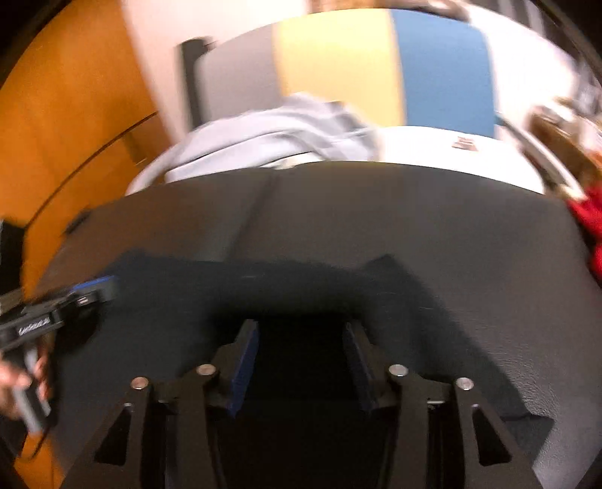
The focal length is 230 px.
How far is point (149, 356) from where the picture was taken? In inches, please. -> 5.9 inches
Tell me which of point (205, 347) and point (267, 402) is more distant from the lens. -> point (205, 347)
Range to point (414, 81)? In inches, please. -> 19.0 inches
Not the pixel distance, the real one: how far is point (205, 347) from point (160, 298)? In inches, please. -> 2.9 inches
I want to know how far point (242, 446) is from the camera. In inches, please. -> 4.2 inches
what depth is point (227, 365) at
In inches, please. -> 3.1 inches
